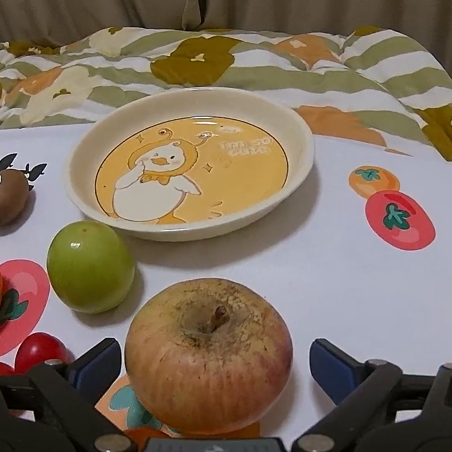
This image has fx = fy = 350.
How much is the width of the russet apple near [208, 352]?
65 mm
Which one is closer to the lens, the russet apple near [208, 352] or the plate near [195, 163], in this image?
The russet apple
